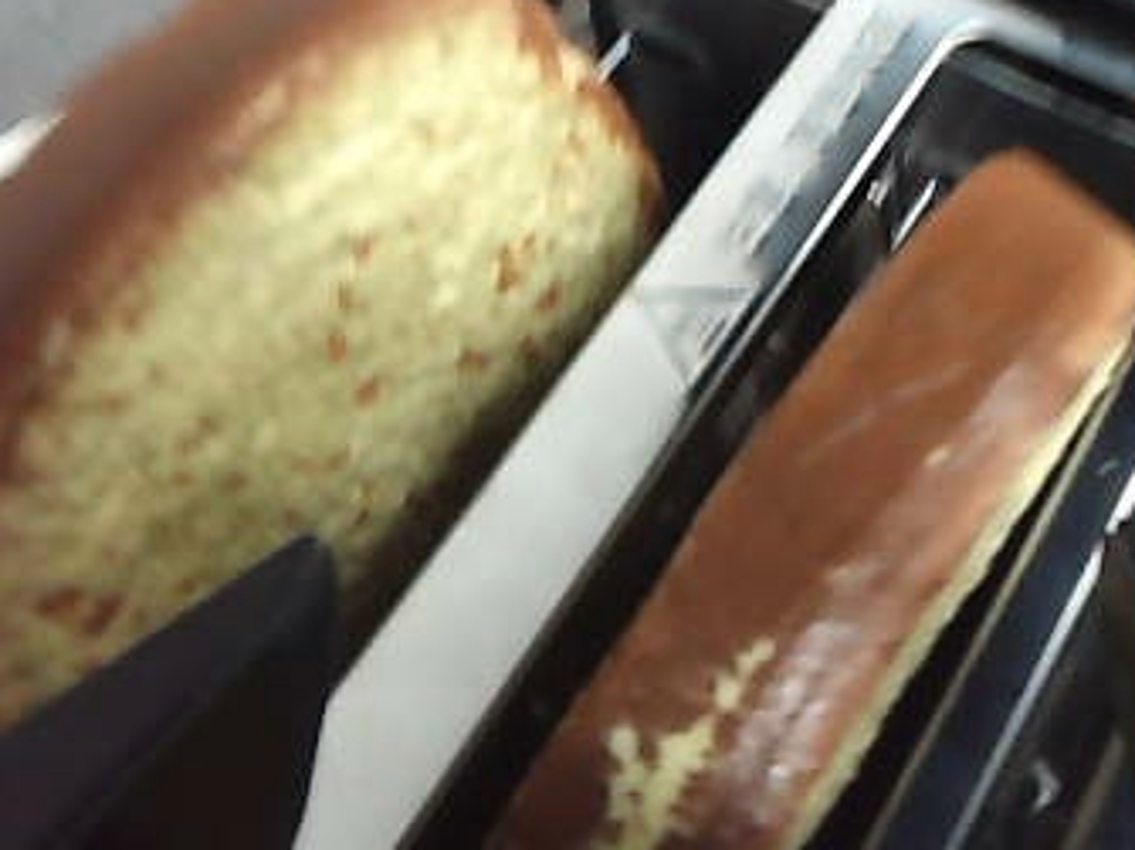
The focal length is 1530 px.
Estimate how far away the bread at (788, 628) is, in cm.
11.9
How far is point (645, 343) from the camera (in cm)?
17.8
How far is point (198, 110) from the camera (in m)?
0.14
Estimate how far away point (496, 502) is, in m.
0.17
